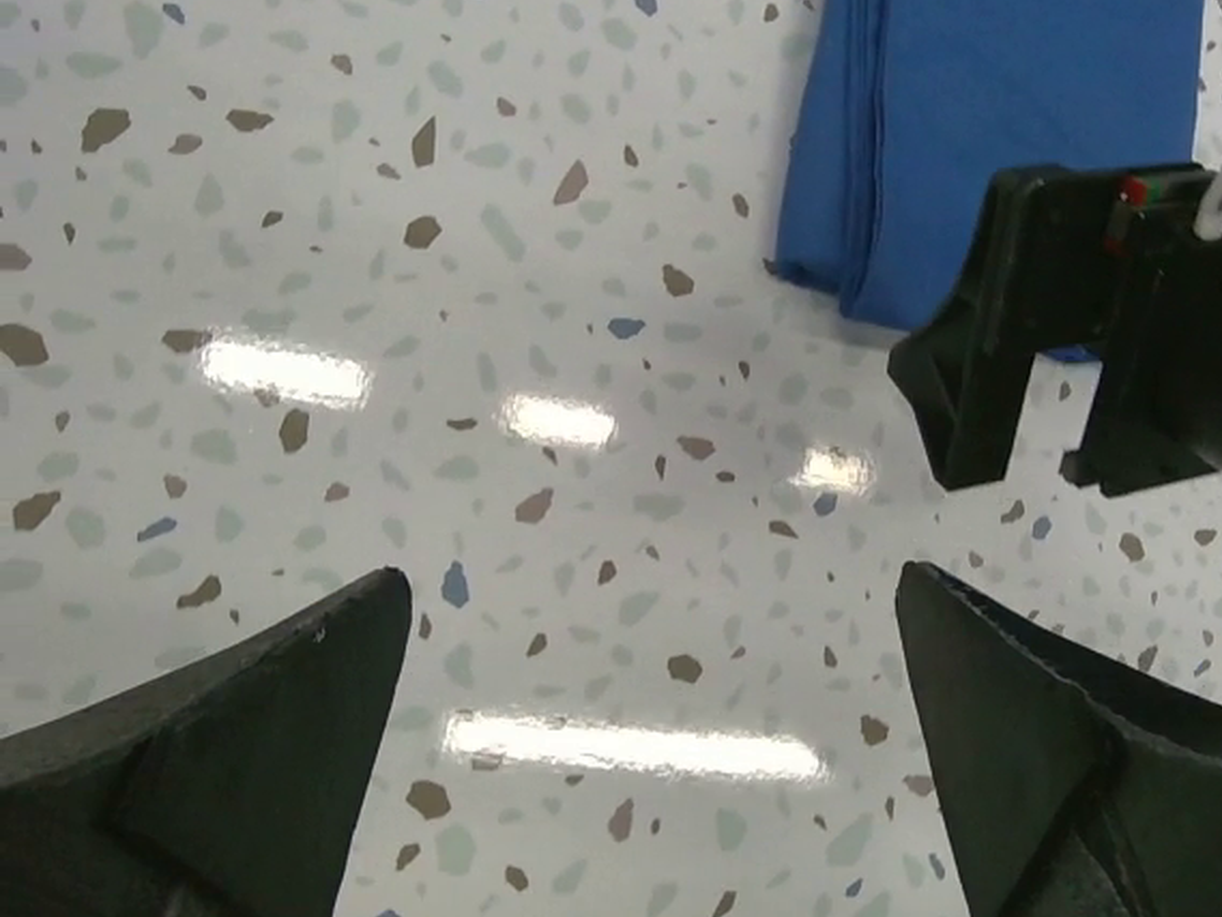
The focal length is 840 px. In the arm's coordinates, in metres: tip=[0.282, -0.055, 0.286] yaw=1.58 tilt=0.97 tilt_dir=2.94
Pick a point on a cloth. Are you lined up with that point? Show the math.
Cloth: pixel (991, 41)
Where the gripper would land if it went straight down: (511, 536)
Offset right in the picture ≈ 0.247 m
Offset up in the picture ≈ 0.271 m
Picture right, in the arm's axes = (cos(yaw), sin(yaw)) = (cos(1.58), sin(1.58)) = (-0.009, 1.000)
Picture up, in the arm's axes = (-sin(yaw), cos(yaw)) = (-1.000, -0.009)
Move = offset right × picture right + offset up × picture up = 0.247 × (-0.009, 1.000) + 0.271 × (-1.000, -0.009) = (-0.273, 0.245) m
Goal = tip + move = (0.282, -0.055) + (-0.273, 0.245) = (0.009, 0.190) m
Distance to move = √((-0.273)² + 0.245²) = 0.367 m
Lined up (within 0.02 m)? 0.367 ≥ 0.02, so no
